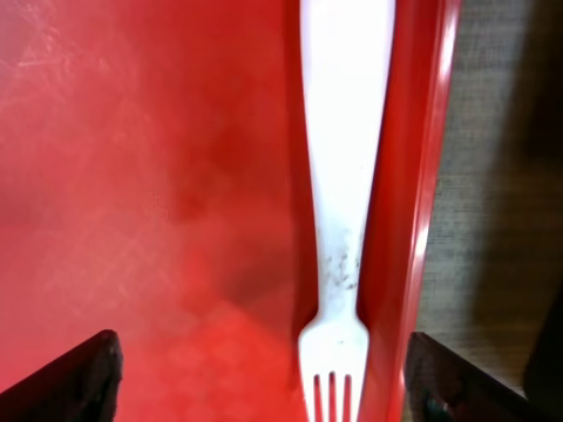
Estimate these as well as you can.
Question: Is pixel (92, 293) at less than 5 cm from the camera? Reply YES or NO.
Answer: NO

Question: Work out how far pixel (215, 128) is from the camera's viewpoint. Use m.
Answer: 0.107 m

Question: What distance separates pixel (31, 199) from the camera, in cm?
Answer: 11.2 cm

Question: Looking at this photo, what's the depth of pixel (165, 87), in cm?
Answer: 10.1 cm

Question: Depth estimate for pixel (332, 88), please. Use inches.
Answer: 3.8 in

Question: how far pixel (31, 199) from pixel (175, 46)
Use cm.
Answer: 6.5 cm

